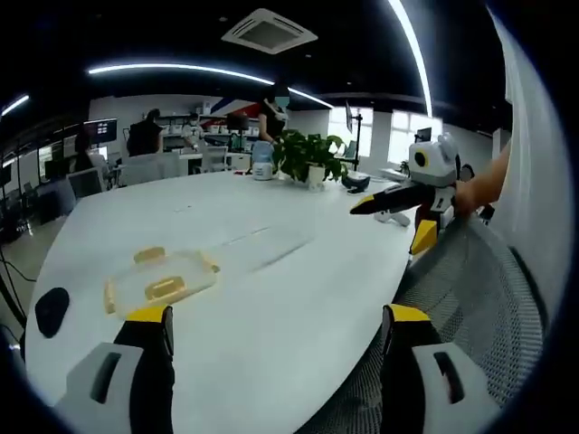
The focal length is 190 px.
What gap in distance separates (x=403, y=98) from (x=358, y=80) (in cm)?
137.6

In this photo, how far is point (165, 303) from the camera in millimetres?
205

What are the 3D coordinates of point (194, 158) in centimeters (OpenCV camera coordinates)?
(-144.8, -96.8, 272.3)

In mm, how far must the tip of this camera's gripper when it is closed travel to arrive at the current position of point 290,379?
113

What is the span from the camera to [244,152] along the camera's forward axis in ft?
13.498

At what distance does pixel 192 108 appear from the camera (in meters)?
4.590

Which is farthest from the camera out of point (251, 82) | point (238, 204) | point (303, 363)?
point (251, 82)

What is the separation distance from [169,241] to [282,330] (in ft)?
1.005

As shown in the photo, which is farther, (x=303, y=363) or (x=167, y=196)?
(x=167, y=196)

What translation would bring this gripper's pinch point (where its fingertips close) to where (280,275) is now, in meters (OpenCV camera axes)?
(-0.005, 0.043, 0.184)

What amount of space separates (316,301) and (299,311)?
32 mm

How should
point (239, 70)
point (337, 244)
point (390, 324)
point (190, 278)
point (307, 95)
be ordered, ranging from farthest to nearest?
1. point (307, 95)
2. point (239, 70)
3. point (337, 244)
4. point (190, 278)
5. point (390, 324)

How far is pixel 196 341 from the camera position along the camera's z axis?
0.558 ft

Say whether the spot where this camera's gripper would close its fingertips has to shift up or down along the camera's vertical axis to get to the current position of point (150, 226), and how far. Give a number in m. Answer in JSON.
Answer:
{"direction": "up", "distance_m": 0.031}

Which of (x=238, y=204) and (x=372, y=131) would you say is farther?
(x=372, y=131)

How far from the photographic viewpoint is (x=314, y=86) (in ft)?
14.435

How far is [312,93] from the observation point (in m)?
4.865

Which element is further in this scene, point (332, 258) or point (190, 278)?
point (332, 258)

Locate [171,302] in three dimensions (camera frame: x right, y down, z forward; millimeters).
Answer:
(-157, 115, 212)

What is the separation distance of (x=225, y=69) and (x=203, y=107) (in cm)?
175.7

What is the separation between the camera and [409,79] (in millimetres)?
2811

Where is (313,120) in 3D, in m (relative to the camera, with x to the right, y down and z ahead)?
(1.018, -3.561, 6.245)

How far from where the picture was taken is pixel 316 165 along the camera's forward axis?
849mm

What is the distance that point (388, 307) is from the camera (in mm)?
94

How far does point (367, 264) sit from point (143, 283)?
0.411m

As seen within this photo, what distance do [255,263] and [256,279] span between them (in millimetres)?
45

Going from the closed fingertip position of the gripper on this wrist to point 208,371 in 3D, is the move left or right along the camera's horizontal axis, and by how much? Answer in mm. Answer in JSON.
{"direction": "left", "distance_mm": 76}
